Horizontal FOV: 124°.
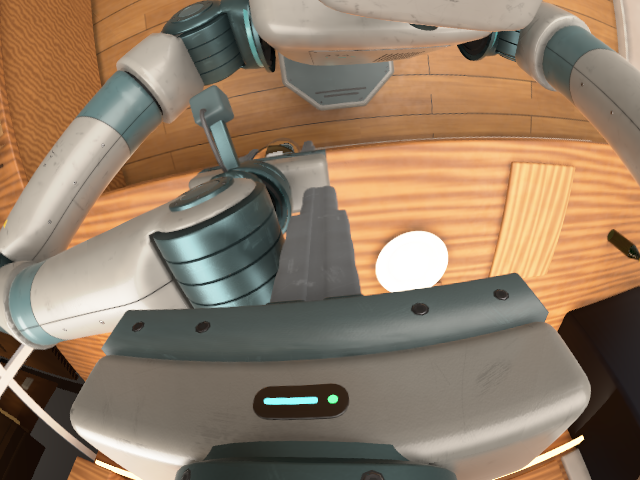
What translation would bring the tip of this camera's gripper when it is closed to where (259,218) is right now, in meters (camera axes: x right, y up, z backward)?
(-0.032, -0.015, 0.059)

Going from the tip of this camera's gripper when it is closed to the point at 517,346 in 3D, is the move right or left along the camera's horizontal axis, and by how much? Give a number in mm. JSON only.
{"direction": "right", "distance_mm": 43}

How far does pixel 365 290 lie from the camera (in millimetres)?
1051

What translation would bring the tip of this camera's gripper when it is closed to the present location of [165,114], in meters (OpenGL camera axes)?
(-0.200, 0.136, -0.116)

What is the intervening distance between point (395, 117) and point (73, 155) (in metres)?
1.645

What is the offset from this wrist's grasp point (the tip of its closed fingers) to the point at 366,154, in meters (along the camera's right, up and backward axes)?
(0.132, 0.219, -0.612)

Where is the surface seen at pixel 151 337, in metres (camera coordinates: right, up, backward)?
(-0.049, -0.028, -0.073)

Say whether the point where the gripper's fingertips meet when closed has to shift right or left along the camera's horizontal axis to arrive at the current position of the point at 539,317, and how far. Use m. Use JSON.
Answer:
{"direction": "right", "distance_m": 0.056}

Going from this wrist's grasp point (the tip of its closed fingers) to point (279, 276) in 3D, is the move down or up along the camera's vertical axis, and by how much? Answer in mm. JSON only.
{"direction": "down", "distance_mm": 40}

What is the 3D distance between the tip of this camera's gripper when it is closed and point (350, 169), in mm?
665

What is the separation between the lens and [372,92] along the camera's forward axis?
1.293m

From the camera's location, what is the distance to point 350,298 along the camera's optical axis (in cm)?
7.9

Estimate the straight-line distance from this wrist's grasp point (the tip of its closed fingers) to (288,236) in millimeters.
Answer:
72

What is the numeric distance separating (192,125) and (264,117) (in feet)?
1.507

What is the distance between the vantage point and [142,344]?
0.070 m

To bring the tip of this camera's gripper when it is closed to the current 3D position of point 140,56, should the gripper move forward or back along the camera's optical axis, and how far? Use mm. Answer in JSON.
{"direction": "forward", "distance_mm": 48}

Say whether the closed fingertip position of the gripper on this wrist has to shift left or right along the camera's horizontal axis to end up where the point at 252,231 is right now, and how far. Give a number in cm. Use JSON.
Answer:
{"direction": "left", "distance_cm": 3.5}

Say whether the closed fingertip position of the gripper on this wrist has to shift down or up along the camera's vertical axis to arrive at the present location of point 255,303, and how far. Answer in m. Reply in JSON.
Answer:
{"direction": "down", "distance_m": 0.060}

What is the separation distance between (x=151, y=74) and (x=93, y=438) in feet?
1.149

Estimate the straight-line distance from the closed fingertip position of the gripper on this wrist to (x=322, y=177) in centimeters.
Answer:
4.8
